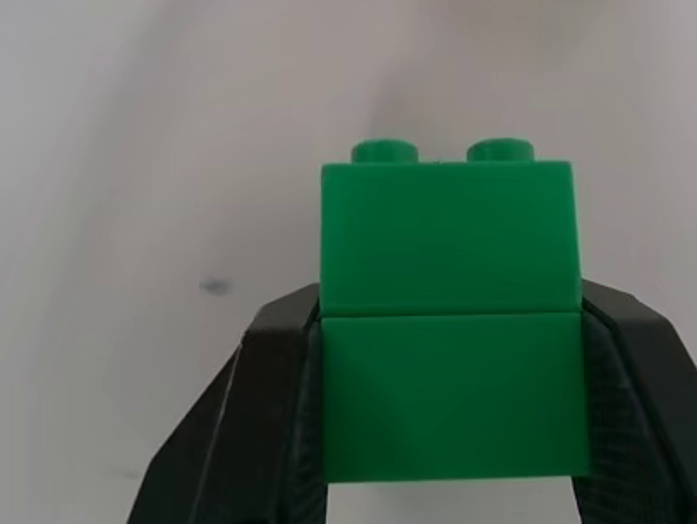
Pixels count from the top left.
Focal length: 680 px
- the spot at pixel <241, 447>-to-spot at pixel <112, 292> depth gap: 6.3 centimetres
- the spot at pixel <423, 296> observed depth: 8.1 centimetres
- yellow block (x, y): Not in view
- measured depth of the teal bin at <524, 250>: Not in frame
